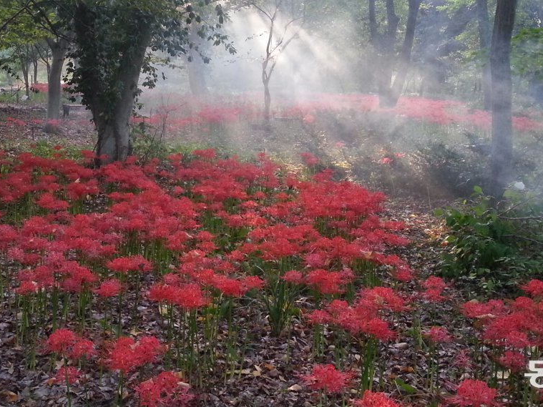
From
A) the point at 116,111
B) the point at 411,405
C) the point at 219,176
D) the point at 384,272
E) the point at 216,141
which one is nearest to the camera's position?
the point at 411,405

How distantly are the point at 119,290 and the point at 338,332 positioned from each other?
5.61 ft

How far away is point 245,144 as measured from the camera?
14948 mm

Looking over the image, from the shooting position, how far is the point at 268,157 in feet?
43.2

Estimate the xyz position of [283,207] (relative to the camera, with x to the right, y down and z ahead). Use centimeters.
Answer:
(14, 5, 640)

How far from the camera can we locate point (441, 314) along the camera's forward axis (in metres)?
5.31

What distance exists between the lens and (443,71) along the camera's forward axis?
116 feet

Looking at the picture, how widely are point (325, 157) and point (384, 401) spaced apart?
11.4 metres

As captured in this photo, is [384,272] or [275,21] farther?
[275,21]

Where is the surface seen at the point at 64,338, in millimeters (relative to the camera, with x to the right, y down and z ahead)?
(-1216, 795, 3131)

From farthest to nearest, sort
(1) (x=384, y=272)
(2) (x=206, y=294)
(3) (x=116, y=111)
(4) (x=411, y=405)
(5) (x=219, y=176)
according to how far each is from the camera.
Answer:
(3) (x=116, y=111)
(5) (x=219, y=176)
(1) (x=384, y=272)
(2) (x=206, y=294)
(4) (x=411, y=405)

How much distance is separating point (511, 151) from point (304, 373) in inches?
291

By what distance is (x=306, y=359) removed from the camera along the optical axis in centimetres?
439

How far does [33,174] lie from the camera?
352 inches

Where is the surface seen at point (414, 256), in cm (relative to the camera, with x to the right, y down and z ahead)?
(193, 72, 731)

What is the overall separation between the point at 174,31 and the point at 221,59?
35596 millimetres

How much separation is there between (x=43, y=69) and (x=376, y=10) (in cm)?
3317

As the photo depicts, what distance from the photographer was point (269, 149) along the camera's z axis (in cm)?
1471

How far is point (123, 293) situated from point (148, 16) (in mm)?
6177

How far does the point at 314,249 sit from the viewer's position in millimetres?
5179

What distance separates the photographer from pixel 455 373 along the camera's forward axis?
4270 mm

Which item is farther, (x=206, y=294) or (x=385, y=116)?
(x=385, y=116)

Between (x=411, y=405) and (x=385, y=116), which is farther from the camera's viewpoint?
(x=385, y=116)
